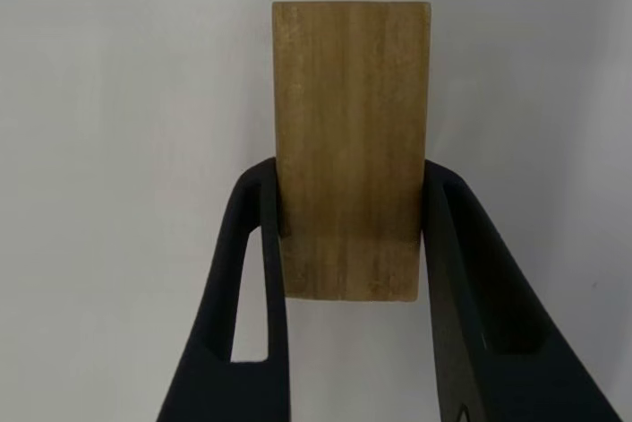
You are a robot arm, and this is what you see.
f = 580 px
The span of the arched building block near <351, 143> from edge to edge is 0.028 m.
In real life, the arched building block near <351, 143> is about 0.057 m long.
The estimated depth of the arched building block near <351, 143> from the camera is 0.107 m.
